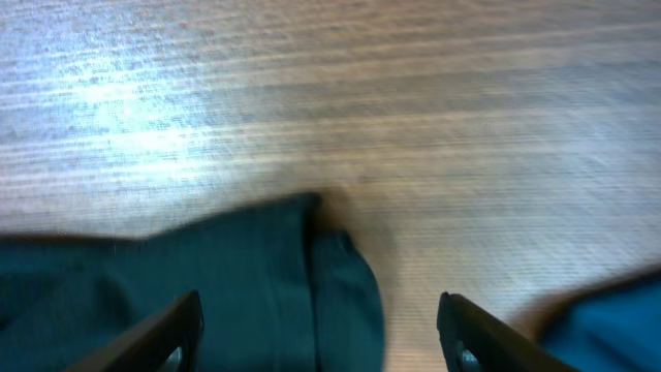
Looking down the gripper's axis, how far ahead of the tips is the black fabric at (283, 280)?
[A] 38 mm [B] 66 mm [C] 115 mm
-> [A] 38 mm
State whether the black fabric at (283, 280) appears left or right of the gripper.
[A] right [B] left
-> [B] left
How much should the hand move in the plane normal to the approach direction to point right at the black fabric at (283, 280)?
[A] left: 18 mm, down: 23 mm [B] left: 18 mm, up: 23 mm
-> [A] left: 18 mm, down: 23 mm
